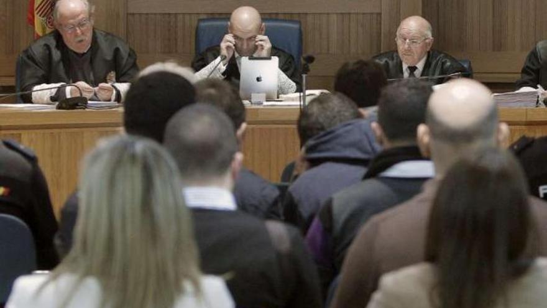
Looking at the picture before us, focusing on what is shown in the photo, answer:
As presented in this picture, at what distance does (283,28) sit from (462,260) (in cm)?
866

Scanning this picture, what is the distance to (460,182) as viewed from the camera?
3.41 m

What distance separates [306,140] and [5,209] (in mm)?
1074

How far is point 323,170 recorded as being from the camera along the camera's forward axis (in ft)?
19.0

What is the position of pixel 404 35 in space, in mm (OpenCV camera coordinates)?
(853, -770, 12096)

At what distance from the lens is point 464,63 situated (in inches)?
479

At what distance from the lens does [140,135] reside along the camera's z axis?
5199 mm

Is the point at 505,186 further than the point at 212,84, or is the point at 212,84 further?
the point at 212,84

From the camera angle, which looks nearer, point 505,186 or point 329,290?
point 505,186

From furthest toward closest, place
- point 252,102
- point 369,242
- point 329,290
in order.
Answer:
1. point 252,102
2. point 329,290
3. point 369,242

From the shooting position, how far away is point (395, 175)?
4.94 meters

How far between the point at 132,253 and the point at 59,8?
7752mm

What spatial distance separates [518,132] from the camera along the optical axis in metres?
9.22

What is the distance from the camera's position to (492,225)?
3376 millimetres

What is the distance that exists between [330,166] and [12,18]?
7.75m

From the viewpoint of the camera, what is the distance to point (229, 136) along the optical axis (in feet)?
14.1

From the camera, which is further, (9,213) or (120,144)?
(9,213)

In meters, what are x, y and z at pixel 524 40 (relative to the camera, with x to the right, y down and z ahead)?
(1.86, -0.84, 13.74)

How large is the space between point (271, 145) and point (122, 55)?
7.81 feet

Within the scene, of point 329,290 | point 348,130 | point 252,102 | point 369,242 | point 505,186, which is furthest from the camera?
point 252,102

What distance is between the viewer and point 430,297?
3.51 meters

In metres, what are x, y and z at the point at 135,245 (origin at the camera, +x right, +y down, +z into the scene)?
(-0.26, 0.17, 3.49)

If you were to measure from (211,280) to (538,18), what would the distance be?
10.4 metres
